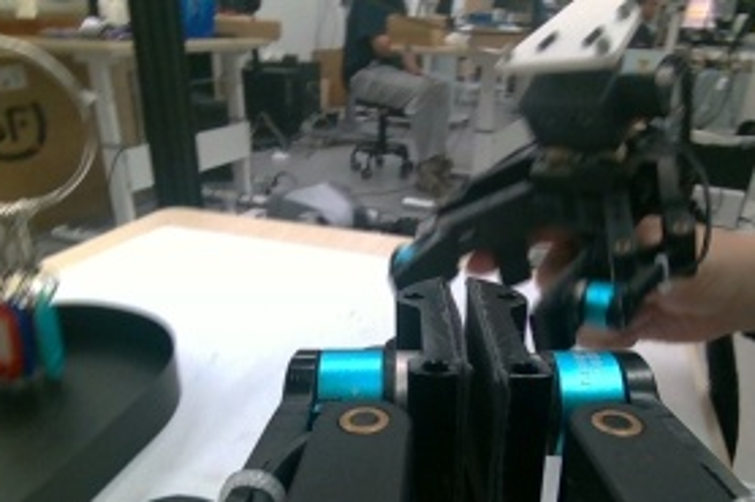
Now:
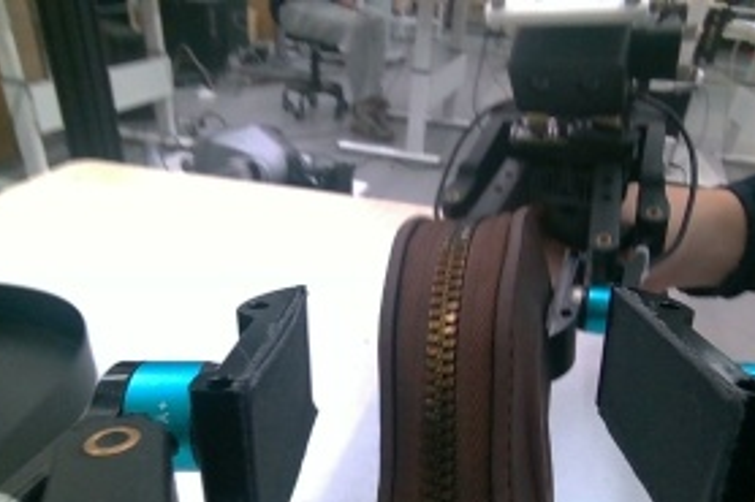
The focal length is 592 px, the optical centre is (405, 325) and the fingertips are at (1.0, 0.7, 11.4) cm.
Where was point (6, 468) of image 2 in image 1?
[102, 457]
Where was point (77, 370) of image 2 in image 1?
[165, 377]
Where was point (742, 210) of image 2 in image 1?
out of view
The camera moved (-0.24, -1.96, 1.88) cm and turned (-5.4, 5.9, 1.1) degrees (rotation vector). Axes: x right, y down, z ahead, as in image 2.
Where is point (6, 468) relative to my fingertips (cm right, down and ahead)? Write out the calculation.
Same point in image 1: (102, 457)
Lens distortion: small
With the camera's turn undone = (102, 457) rotated by (5.4, -5.9, -1.1) degrees = (29, 412)
Disparity in y = 412 - 468 = -56 px
Pixels from centre = 412 - 325 = 87 px
Depth = (focal length * move down - pixels from centre * move ahead) / disparity = (592 * (-1.96) - 87 * 1.88) / (-56) = (-1160.32 - 163.56) / (-56) = -1323.88 / (-56) = 23.6 cm
Right of the camera ≈ -16.1 cm
Down from the camera ≈ 5.7 cm
Offset = (right, down, depth) - fingertips = (-16.1, 5.7, 23.6) - (1.0, 0.7, 11.4) = (-17.1, 5.0, 12.2) cm
Between the fingers? no
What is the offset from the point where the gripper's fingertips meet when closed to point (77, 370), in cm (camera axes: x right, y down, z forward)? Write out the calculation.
Same point in image 1: (165, 377)
Lens distortion: small
With the camera's turn undone = (165, 377) rotated by (5.4, -5.9, -1.1) degrees = (92, 328)
Disparity in y = 328 - 370 = -42 px
Pixels from centre = 328 - 325 = 3 px
Depth = (focal length * move down - pixels from centre * move ahead) / disparity = (592 * (-1.96) - 3 * 1.88) / (-42) = (-1160.32 - 5.64) / (-42) = -1165.96 / (-42) = 27.8 cm
Right of the camera = (x - centre x) * depth / focal length = (77 - 405) * 27.8 / 592 = -15.4 cm
Down from the camera = (y - centre y) * depth / focal length = (370 - 325) * 27.8 / 592 = 2.1 cm
Offset = (right, down, depth) - fingertips = (-15.4, 2.1, 27.8) - (1.0, 0.7, 11.4) = (-16.4, 1.4, 16.4) cm
Between the fingers? no
